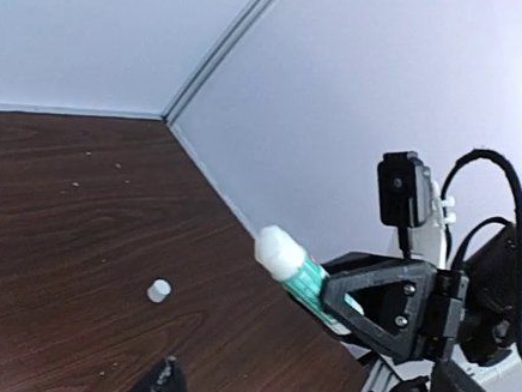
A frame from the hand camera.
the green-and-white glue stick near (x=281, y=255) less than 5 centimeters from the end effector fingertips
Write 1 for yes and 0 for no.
0
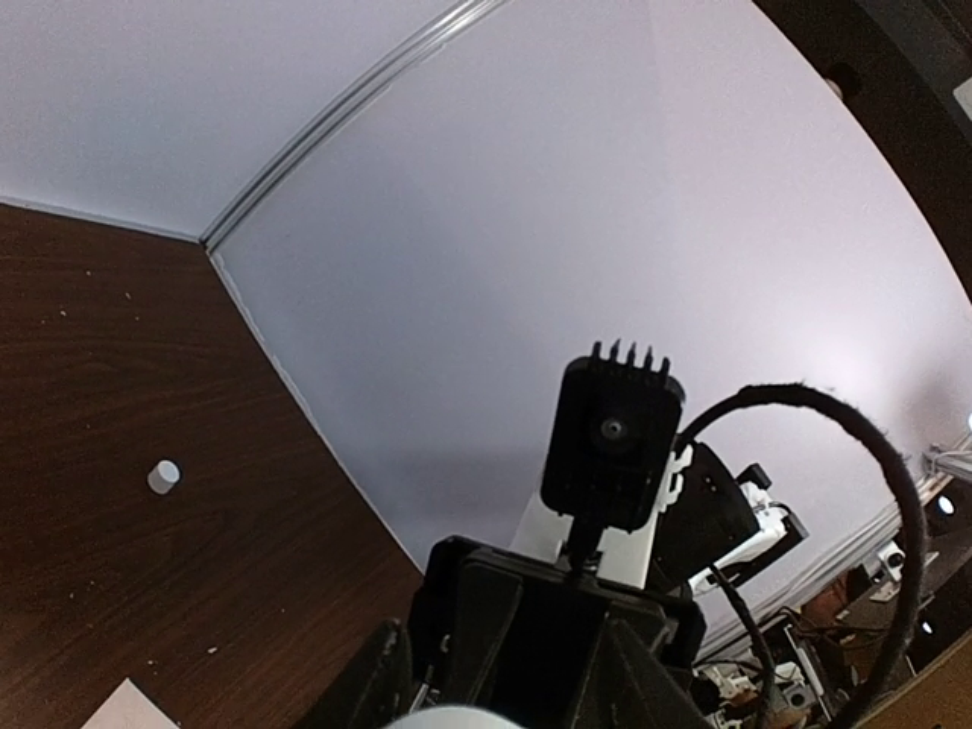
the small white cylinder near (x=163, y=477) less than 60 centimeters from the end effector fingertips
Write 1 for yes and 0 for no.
1
